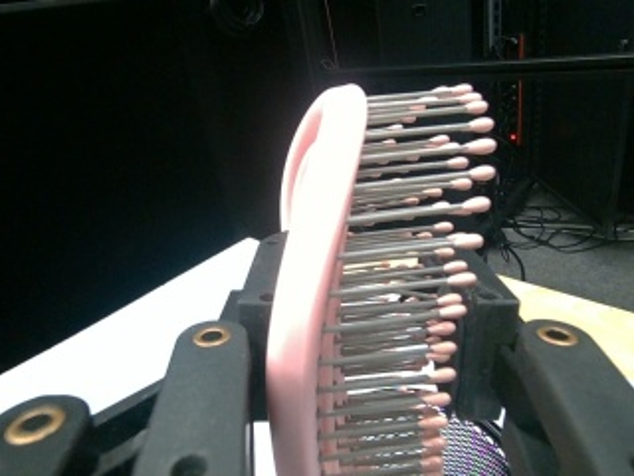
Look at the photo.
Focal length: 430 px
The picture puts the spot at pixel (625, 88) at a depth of 1.23 m.
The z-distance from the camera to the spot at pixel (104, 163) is 1.03 m.
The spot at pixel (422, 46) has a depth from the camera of 1.34 m.
